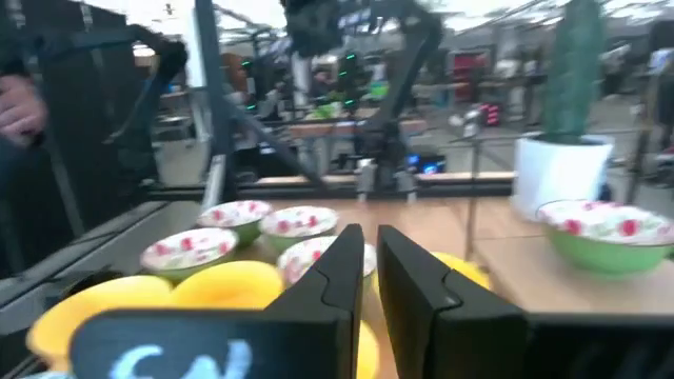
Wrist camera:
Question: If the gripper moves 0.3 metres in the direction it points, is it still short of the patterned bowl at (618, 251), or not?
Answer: no

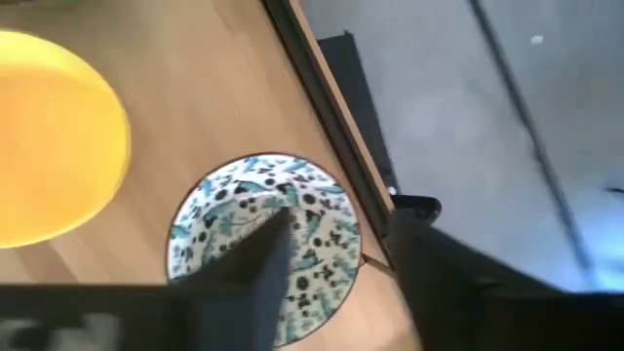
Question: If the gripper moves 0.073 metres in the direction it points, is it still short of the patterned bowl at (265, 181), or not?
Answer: yes

